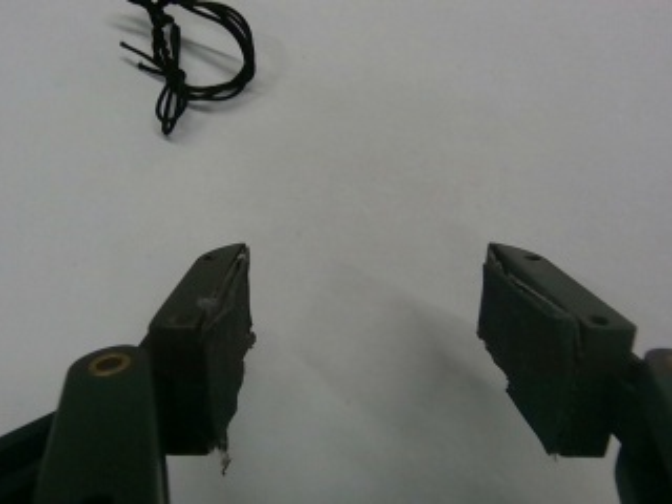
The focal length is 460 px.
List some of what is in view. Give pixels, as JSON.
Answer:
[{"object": "wire", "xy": [194, 55]}]

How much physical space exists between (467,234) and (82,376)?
108mm

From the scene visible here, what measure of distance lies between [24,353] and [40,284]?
0.81 inches

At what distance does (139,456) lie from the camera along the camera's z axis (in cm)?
5.0

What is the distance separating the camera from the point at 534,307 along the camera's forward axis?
7.6 centimetres

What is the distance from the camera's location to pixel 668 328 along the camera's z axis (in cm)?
12.6

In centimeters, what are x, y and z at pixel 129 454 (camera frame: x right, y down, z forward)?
(-2.3, 2.3, 5.0)

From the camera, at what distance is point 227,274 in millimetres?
84

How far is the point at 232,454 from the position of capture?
11.6cm

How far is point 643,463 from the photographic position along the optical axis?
6.2cm

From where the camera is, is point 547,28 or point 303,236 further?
point 547,28

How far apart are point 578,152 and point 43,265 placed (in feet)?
0.565

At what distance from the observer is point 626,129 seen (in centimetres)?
15.2

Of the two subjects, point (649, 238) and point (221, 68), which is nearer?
point (649, 238)

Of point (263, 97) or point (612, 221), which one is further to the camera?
point (263, 97)

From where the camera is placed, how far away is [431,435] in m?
0.117

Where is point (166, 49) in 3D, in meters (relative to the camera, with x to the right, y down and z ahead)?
(-0.063, -0.075, 0.167)

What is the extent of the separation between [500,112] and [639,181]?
1.89 inches
